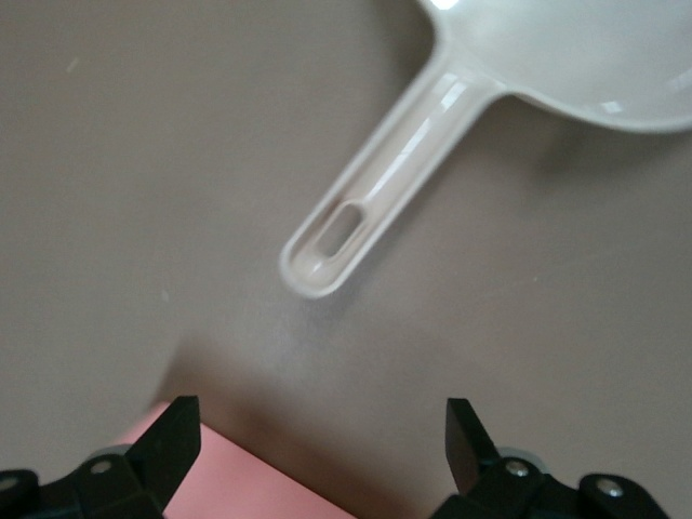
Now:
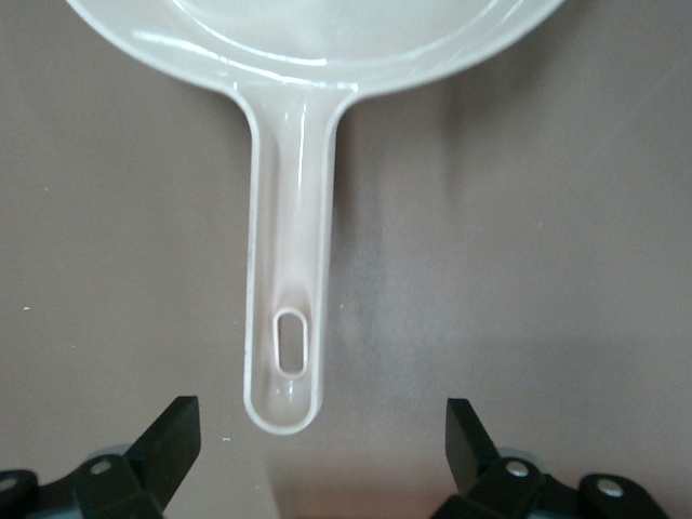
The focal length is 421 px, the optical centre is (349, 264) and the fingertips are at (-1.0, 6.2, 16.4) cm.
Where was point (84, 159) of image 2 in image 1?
out of view
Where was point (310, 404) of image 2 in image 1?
[334, 282]
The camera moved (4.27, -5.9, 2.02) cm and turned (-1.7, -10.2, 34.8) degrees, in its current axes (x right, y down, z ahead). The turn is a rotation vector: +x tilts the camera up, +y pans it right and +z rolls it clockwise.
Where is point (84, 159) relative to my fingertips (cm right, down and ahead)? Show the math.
Same point in image 1: out of view, so can't triangulate
Estimated depth: about 23.8 cm
Right of the camera: about -15.2 cm
Down from the camera: about -6.0 cm
From the fingertips = (right, down, depth) - fingertips = (-15.2, -6.0, 23.8) - (-1.0, 6.2, 16.4) = (-14.2, -12.2, 7.4) cm
Is that point where the fingertips would close? no
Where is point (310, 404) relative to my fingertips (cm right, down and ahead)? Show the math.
Same point in image 1: (334, 282)
Lens distortion: small
With the camera's turn undone = (334, 282) rotated by (1.7, 10.2, -34.8) degrees = (414, 253)
Shift in y = 253 - 404 = -151 px
Pixels from centre = 253 - 264 = -11 px
Depth = (focal length * move down - pixels from centre * move ahead) / shift = (421 * (-5.9) - (-11) * 2.02) / (-151) = (-2483.9 - (-22.22)) / (-151) = -2461.68 / (-151) = 16.3 cm
Right of the camera = (x - centre x) * depth / focal length = (310 - 349) * 16.3 / 421 = -1.5 cm
Down from the camera = (y - centre y) * depth / focal length = (404 - 264) * 16.3 / 421 = 5.4 cm
From the fingertips = (right, down, depth) - fingertips = (-1.5, 5.4, 16.3) - (-1.0, 6.2, 16.4) = (-0.5, -0.8, -0.1) cm
Is that point where the fingertips would close? yes
